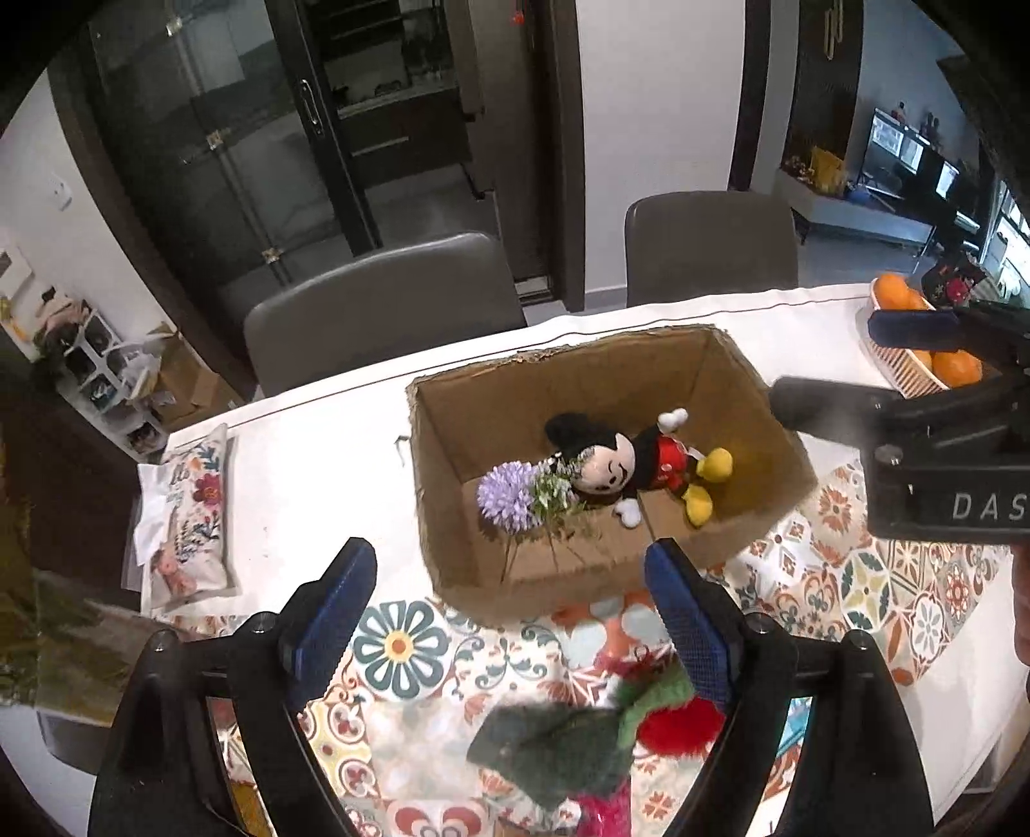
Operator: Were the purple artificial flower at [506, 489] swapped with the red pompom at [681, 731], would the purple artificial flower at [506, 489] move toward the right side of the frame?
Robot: Yes.
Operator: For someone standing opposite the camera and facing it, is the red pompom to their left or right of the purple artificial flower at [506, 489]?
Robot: Left.
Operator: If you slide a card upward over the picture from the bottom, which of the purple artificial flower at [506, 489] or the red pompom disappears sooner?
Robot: The red pompom.
